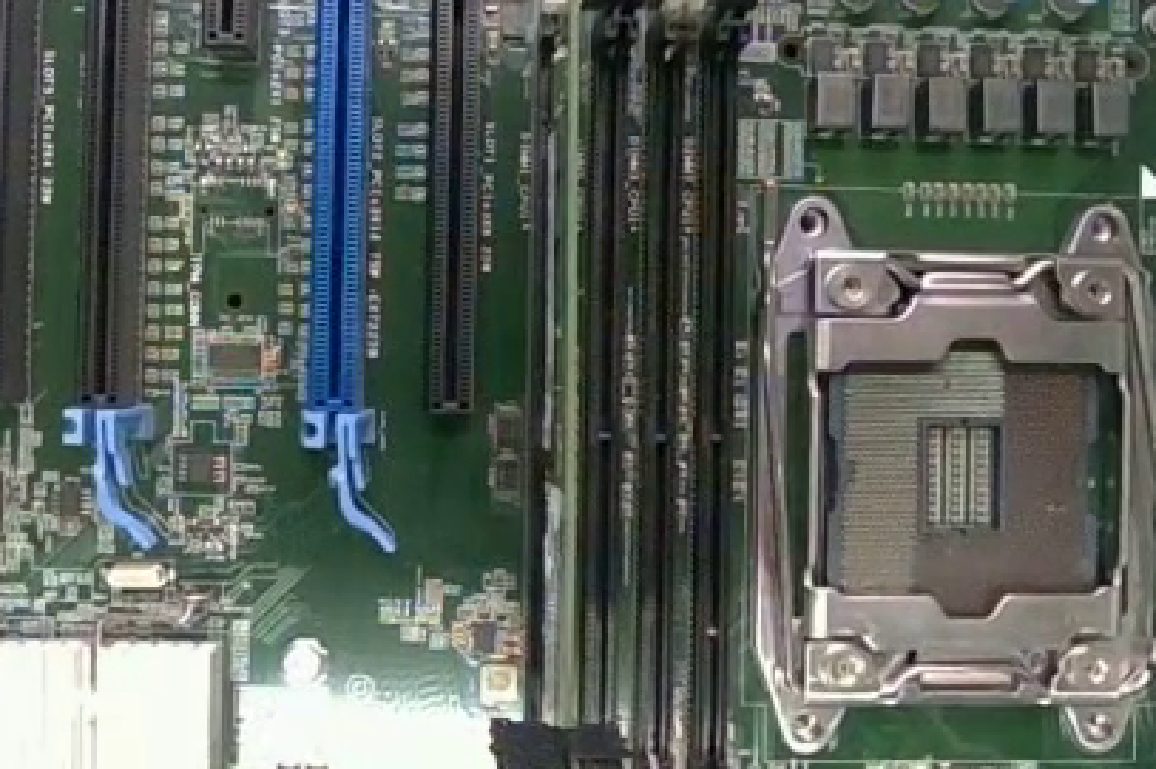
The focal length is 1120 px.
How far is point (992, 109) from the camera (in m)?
0.207
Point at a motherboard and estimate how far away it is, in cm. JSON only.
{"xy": [688, 202], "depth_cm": 20.9}
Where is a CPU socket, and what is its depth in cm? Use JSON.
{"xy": [967, 529], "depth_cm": 20.8}
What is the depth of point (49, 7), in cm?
20.7
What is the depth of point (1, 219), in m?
0.199
